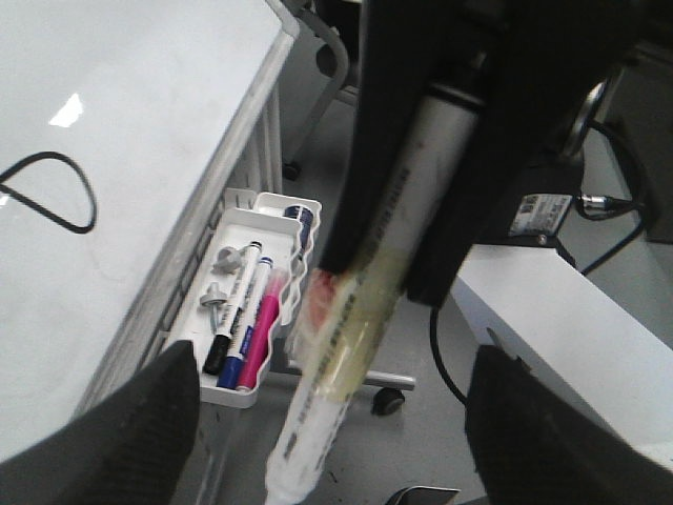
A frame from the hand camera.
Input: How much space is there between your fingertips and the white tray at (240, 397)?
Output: 32 cm
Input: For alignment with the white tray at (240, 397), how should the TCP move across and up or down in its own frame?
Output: left: 7 cm / down: 19 cm
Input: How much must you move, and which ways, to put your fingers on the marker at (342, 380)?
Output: right: 0 cm / down: 2 cm / forward: 2 cm
